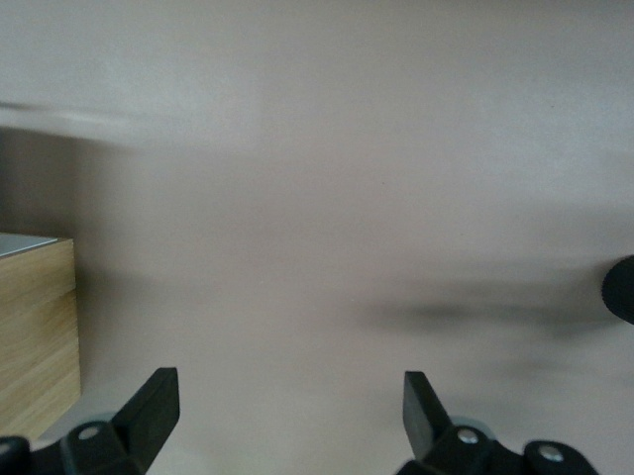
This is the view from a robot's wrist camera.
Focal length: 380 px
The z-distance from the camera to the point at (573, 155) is 49.8 cm.
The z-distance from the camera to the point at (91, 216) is 53.9 cm.
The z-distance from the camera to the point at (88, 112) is 51.0 cm.
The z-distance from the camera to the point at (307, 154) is 51.1 cm.
